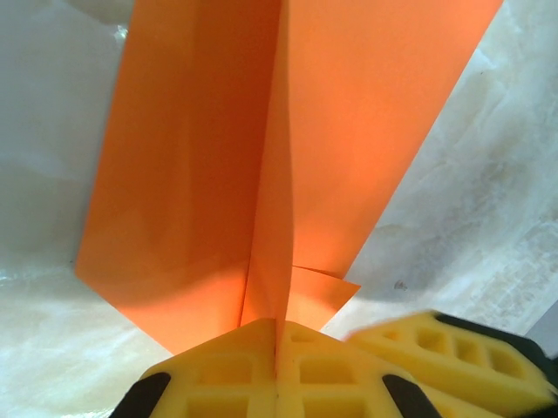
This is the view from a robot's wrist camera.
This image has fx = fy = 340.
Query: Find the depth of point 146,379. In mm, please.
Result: The scene depth at point 146,379 is 62 mm.
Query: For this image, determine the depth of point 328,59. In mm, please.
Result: The estimated depth of point 328,59 from the camera is 81 mm.
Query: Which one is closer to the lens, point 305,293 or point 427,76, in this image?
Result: In the depth comparison of point 305,293 and point 427,76, the closer one is point 427,76.
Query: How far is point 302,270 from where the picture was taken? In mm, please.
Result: Point 302,270 lies at roughly 121 mm from the camera.
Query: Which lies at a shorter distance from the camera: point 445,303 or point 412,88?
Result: Of point 445,303 and point 412,88, the camera is closer to point 412,88.
